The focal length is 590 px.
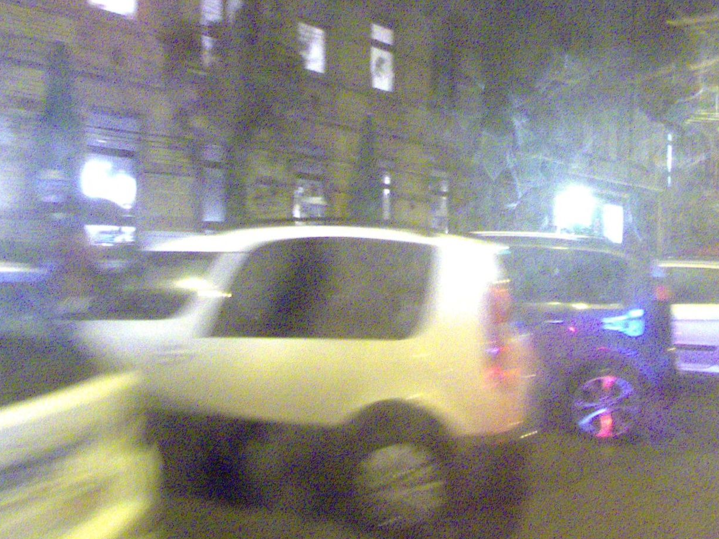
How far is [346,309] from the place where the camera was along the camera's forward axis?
127 inches

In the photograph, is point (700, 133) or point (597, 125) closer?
point (597, 125)

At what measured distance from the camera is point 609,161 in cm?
2383

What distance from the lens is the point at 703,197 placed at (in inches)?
1123

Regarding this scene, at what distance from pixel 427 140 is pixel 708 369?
11.2m

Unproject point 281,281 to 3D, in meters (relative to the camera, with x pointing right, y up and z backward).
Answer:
(-0.46, -0.07, -3.40)

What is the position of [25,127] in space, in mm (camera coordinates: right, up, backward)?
(-5816, 2387, -10013)

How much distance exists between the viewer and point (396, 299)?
123 inches

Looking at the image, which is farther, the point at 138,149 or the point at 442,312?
the point at 138,149

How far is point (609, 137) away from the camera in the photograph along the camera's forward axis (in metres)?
23.8

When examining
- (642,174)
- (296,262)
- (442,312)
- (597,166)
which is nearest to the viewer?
(442,312)

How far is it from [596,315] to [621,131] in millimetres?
22653

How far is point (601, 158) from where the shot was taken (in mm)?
23311

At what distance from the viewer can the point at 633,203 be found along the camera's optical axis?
81.6 feet

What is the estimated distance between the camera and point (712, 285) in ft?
22.0

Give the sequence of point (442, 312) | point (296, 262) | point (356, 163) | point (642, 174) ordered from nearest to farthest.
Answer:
point (442, 312), point (296, 262), point (356, 163), point (642, 174)

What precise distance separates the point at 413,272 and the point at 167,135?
28.7 feet

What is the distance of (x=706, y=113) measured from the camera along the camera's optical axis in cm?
2789

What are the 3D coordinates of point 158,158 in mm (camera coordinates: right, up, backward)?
(-4042, 2140, -11618)

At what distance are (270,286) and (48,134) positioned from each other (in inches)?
264

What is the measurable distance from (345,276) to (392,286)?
0.27 m

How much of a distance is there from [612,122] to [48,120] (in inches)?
874

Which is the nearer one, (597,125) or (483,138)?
(483,138)
